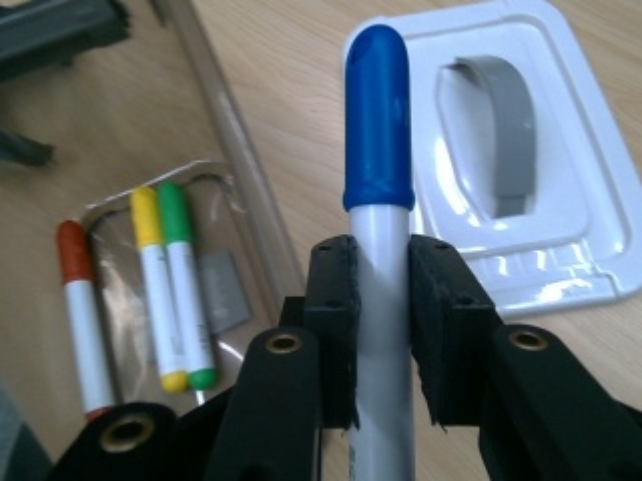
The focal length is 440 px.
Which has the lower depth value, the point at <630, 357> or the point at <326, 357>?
point at <326, 357>
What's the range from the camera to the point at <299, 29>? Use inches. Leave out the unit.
14
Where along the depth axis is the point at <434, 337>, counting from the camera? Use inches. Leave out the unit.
3
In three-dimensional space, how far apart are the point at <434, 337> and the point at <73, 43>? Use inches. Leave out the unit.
9
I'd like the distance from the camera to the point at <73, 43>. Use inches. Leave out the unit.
9
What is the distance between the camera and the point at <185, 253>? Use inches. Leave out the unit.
11
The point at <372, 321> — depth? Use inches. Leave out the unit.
4
